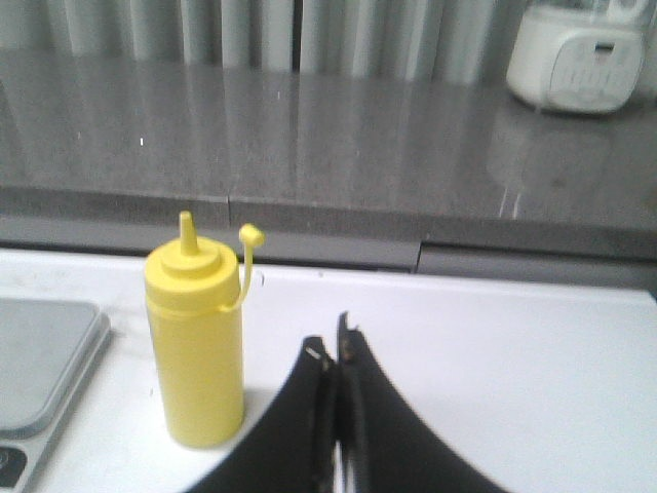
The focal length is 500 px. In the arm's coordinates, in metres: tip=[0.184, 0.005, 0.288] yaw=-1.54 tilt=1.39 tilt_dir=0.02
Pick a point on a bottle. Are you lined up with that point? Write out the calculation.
Bottle: at (196, 344)
Spot straight below the gripper: below the image
Gap right in the image ≈ -0.085 m
Gap up in the image ≈ 0.166 m
Image right, in the arm's axes = (cos(yaw), sin(yaw)) = (cos(-1.54), sin(-1.54)) = (0.031, -1.000)
Image up, in the arm's axes = (-sin(yaw), cos(yaw)) = (1.000, 0.031)
Move = gap right * image right + gap up * image up = -0.085 * (0.031, -1.000) + 0.166 * (1.000, 0.031) = (0.163, 0.090) m
Target = tip + move = (0.184, 0.005) + (0.163, 0.090) = (0.347, 0.095) m
Length of the move = sqrt(0.163^2 + 0.090^2) = 0.186 m
Lined up (within 0.02 m)? 0.186 >= 0.02, so no
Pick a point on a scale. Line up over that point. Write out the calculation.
Scale: at (41, 364)
Spot straight below the gripper: below the image
Gap right in the image ≈ -0.228 m
Gap up in the image ≈ 0.214 m
Image right, in the arm's axes = (cos(yaw), sin(yaw)) = (cos(-1.54), sin(-1.54)) = (0.031, -1.000)
Image up, in the arm's axes = (-sin(yaw), cos(yaw)) = (1.000, 0.031)
Move = gap right * image right + gap up * image up = -0.228 * (0.031, -1.000) + 0.214 * (1.000, 0.031) = (0.207, 0.235) m
Target = tip + move = (0.184, 0.005) + (0.207, 0.235) = (0.391, 0.240) m
Length of the move = sqrt(0.207^2 + 0.235^2) = 0.313 m
Already lined up (within 0.02 m)? 0.313 >= 0.02, so no
